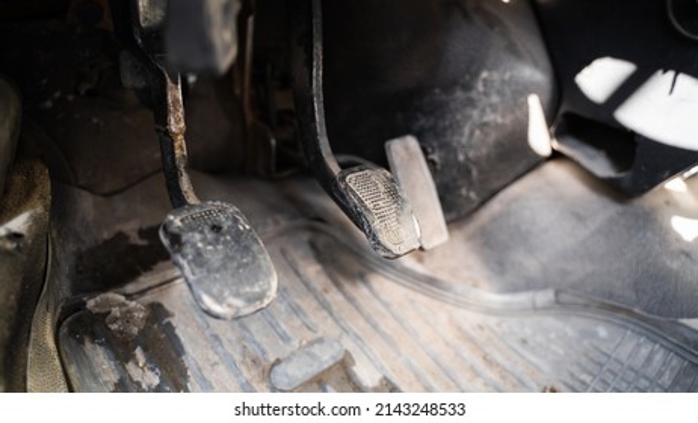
Operator: Has the metal pedal lever at x=209, y=222 got more than 1500mm of space between it and the camera? (Y/N)
Robot: N.
Operator: I'd like the distance from the camera to pixel x=564, y=50. A rough figure will do.
Robot: 811mm.
Operator: Find the distance between pixel x=44, y=88 and the camera. A rough figure will do.
Robot: 763mm.
Operator: what is distance of pixel x=488, y=94 to the camera
A rough figure will do.
Robot: 820mm.
Operator: Say whether pixel x=325, y=247 is located less than 500mm from the camera that shot this. (Y/N)
Robot: N.
